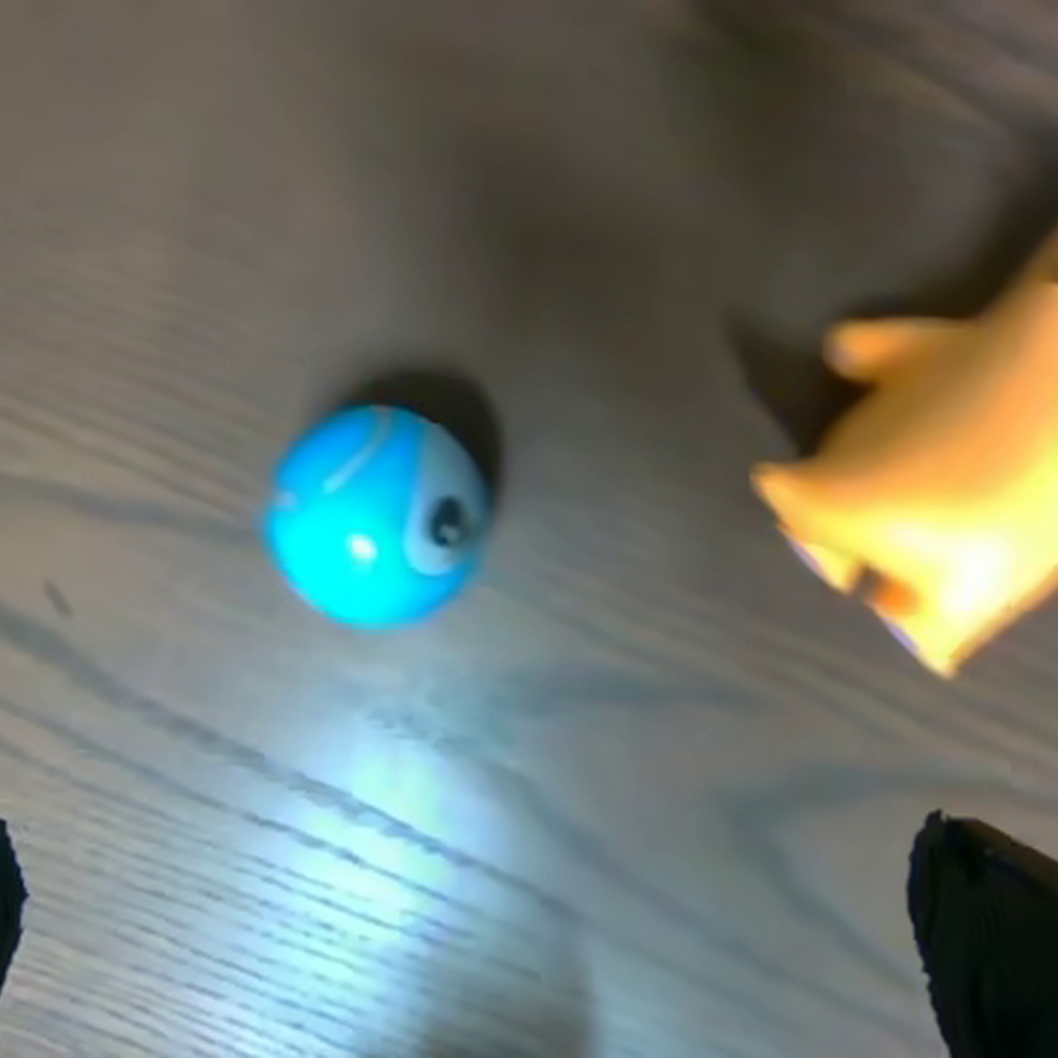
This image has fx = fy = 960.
1. If tape were laid horizontally from the left edge of the picture, which would it reach using less tape, the blue ball or the yellow dinosaur toy?
the blue ball
2. Should I advise someone starting from the yellow dinosaur toy to search to the right in the image for the blue ball?
no
